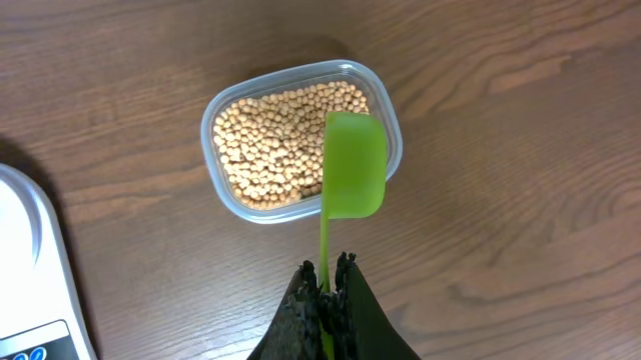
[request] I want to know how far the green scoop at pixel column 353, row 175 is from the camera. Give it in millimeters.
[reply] ~110 mm
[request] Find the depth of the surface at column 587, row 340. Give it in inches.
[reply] ~13.9 in
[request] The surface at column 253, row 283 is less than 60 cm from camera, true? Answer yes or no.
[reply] yes
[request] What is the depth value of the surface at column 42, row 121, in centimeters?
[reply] ~30.8 cm
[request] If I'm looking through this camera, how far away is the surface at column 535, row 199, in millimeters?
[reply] ~365 mm
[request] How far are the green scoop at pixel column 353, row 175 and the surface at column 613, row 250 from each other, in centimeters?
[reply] ~42.7 cm
